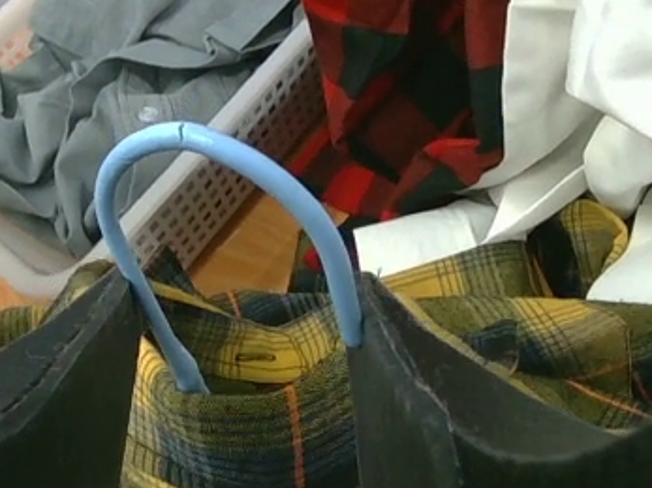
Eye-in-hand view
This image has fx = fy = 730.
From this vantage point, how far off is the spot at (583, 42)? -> I'd say 9.4 in.
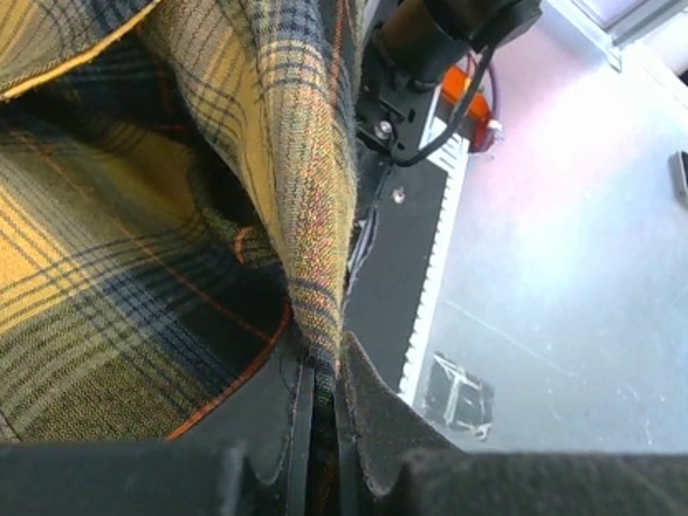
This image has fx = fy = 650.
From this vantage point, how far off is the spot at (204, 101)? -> I'd say 5.7 in.
